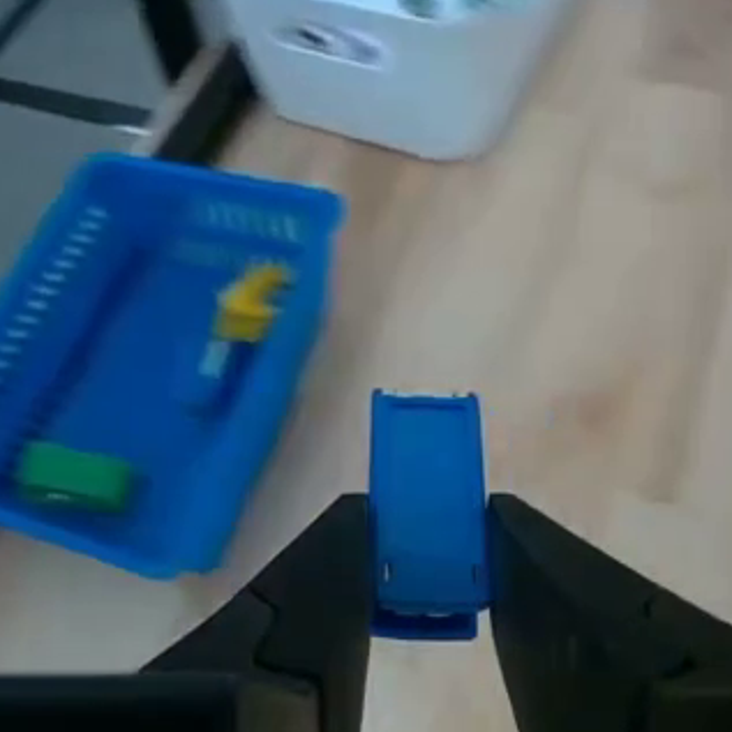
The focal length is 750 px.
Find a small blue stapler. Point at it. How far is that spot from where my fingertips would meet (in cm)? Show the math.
Where the fingertips would meet: pixel (434, 526), depth ~ 11.0 cm
Small blue stapler: pixel (426, 509), depth ~ 10.6 cm
Forward = object depth - fingertip depth = 10.6 - 11.0 = -0.4 cm
Right of the fingertips ~ -0.2 cm
Down from the fingertips ~ -0.3 cm
Straight-line distance = sqrt(forward**2 + right**2 + down**2) = sqrt((-0.4)**2 + (-0.2)**2 + (-0.3)**2) = 0.5 cm
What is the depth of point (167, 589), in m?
0.274
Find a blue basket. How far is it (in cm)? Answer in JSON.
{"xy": [17, 412], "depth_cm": 28.7}
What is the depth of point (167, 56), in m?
0.451
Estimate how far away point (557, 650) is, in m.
0.076
